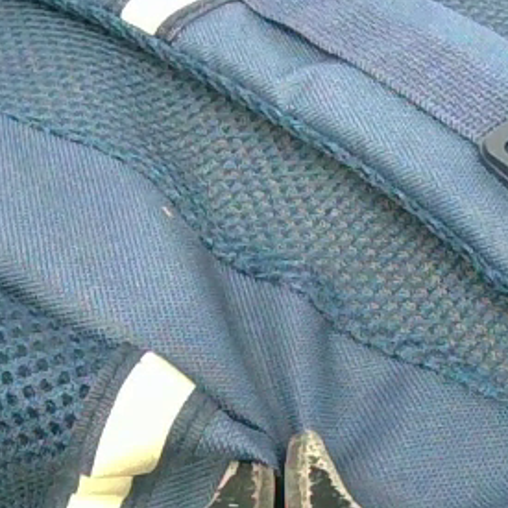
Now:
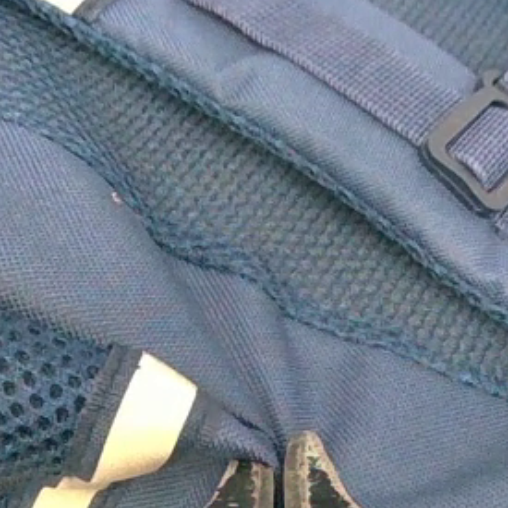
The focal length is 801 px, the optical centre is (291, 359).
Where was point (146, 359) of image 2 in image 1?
moved
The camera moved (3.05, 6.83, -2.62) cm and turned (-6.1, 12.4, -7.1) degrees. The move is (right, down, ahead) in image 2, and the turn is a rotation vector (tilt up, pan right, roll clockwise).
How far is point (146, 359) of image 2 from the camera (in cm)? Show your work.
In image 1: it moved, so can't triangulate
Estimated depth ≈ 13.0 cm
